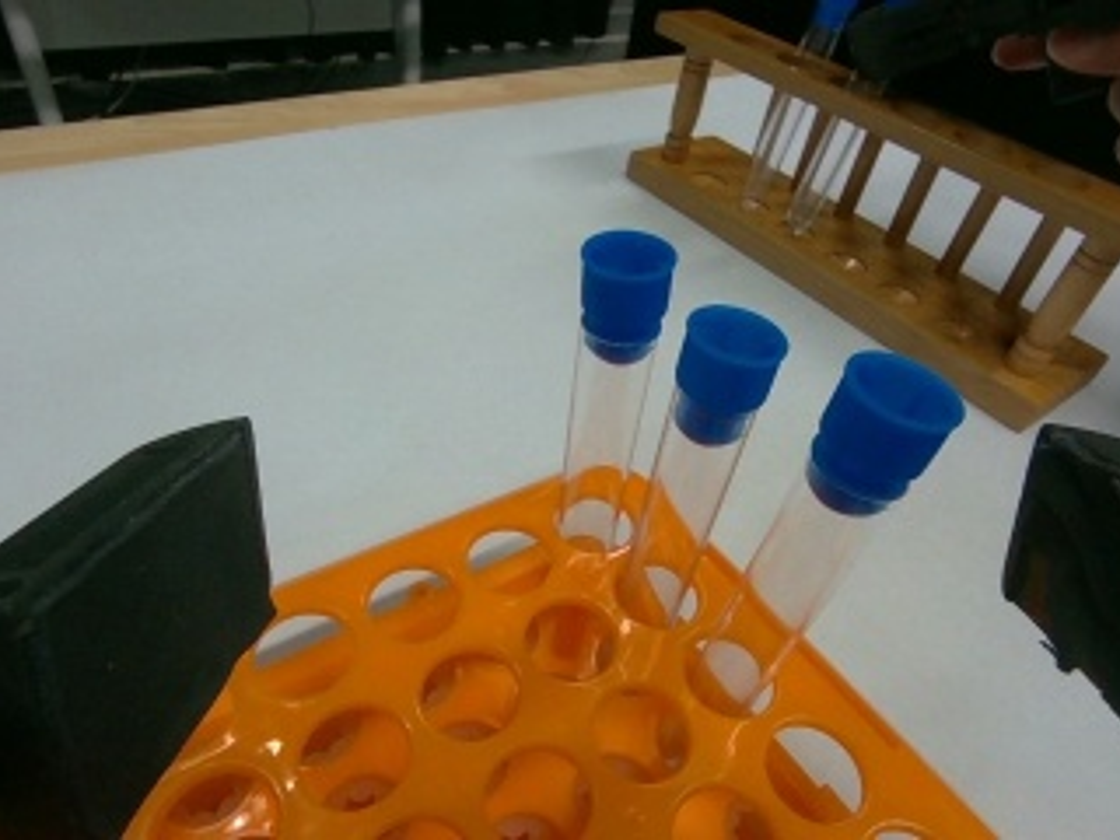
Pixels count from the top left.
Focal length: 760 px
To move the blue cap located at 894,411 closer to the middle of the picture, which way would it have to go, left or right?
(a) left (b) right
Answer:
(a)
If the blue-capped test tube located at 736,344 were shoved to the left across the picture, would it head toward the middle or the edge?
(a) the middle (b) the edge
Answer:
(a)
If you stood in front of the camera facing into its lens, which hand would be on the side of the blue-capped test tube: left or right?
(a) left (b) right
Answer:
(a)
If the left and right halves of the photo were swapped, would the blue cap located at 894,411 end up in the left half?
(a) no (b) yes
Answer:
(b)
